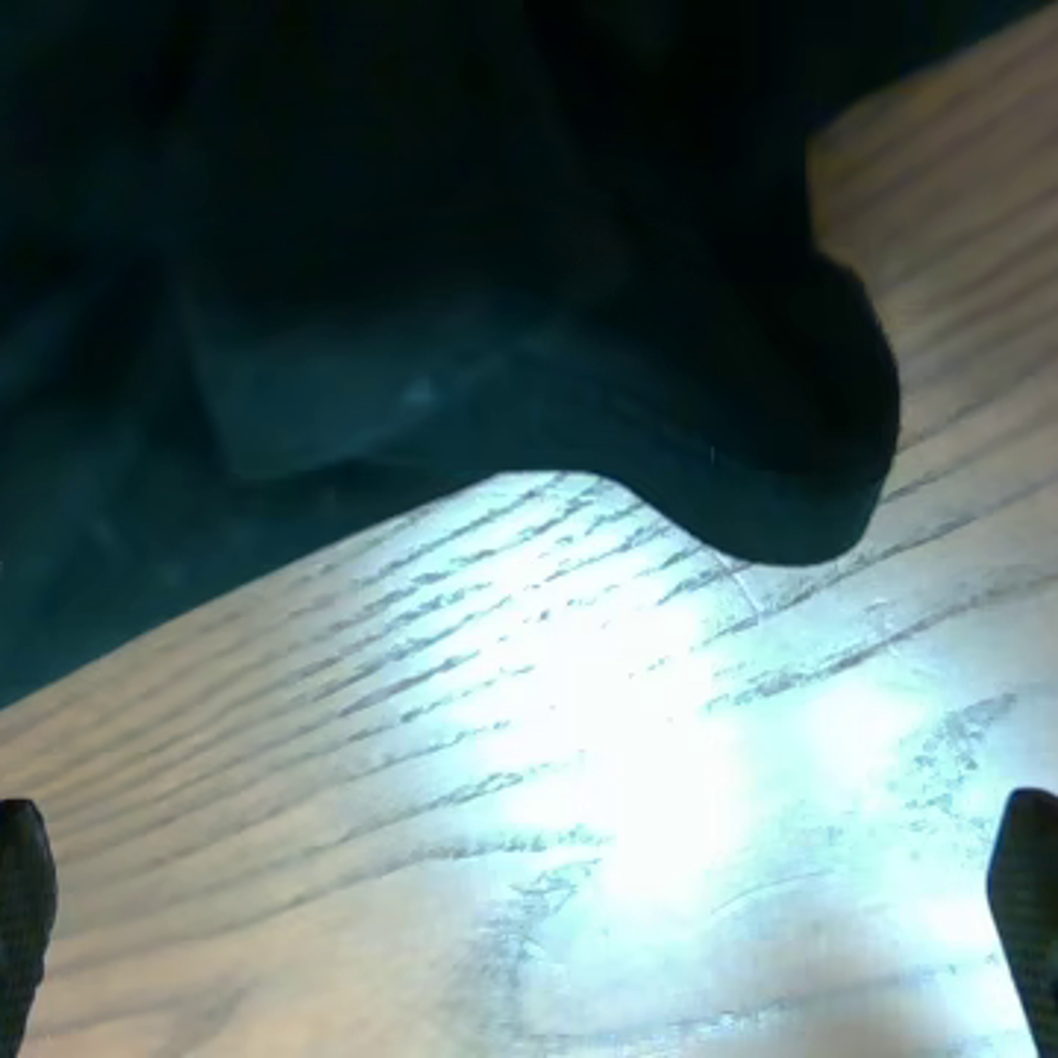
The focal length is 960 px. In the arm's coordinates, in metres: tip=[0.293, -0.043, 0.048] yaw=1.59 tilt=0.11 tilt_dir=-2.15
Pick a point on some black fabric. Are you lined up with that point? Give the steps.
Black fabric: at (95, 289)
Where the gripper would land: (552, 598)
Gap right in the image ≈ -0.069 m
Gap up in the image ≈ 0.048 m
Image right, in the arm's axes = (cos(yaw), sin(yaw)) = (cos(1.59), sin(1.59)) = (-0.019, 1.000)
Image up, in the arm's axes = (-sin(yaw), cos(yaw)) = (-1.000, -0.019)
Move = gap right * image right + gap up * image up = -0.069 * (-0.019, 1.000) + 0.048 * (-1.000, -0.019) = (-0.047, -0.070) m
Target = tip + move = (0.293, -0.043) + (-0.047, -0.070) = (0.246, -0.113) m
Distance to move = sqrt((-0.047)^2 + (-0.070)^2) = 0.084 m
Lined up (within 0.02 m)? 0.084 >= 0.02, so no
